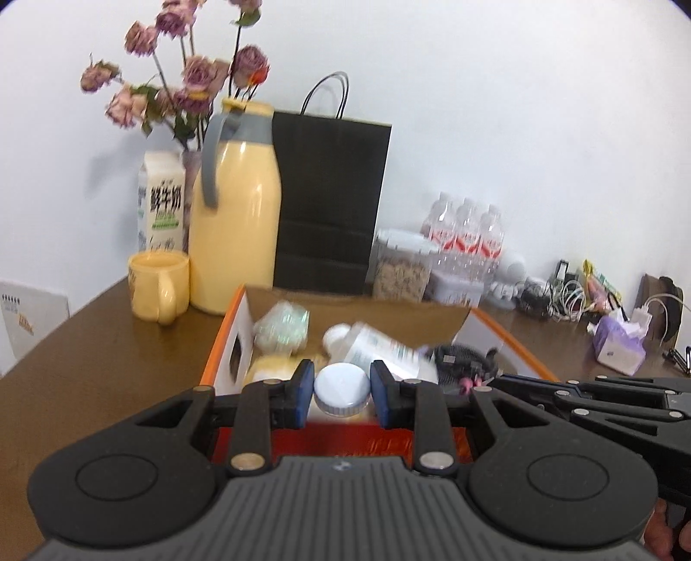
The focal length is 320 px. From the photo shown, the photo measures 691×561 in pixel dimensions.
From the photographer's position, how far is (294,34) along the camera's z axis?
525 millimetres

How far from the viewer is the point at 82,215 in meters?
0.611

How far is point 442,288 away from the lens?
0.606m

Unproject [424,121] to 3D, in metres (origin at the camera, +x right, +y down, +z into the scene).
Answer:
(0.173, -0.361, 0.615)

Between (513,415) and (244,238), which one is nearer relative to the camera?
(513,415)

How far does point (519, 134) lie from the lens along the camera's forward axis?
63.1 cm

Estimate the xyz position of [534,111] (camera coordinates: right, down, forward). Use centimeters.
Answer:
(47.1, -43.8, 61.0)

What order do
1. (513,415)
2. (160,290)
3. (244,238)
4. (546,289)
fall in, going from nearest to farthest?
(513,415) < (160,290) < (244,238) < (546,289)

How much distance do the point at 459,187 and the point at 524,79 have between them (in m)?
0.354

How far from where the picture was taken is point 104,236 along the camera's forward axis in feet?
2.092

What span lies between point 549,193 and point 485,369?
2.101 feet

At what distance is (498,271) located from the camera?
702mm

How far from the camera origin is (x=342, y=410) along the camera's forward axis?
0.409 ft

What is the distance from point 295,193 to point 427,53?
0.443m

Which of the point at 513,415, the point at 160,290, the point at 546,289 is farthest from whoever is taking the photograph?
the point at 546,289

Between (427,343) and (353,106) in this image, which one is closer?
(427,343)

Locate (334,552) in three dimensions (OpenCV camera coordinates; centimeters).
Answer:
(-0.1, 4.0, 3.7)

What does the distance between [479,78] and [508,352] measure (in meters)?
0.615

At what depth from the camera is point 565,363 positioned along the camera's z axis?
0.465 m

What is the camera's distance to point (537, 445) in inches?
2.26

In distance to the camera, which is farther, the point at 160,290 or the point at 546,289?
the point at 546,289

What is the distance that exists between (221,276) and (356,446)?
1.049 ft

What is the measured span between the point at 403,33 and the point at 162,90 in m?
0.514
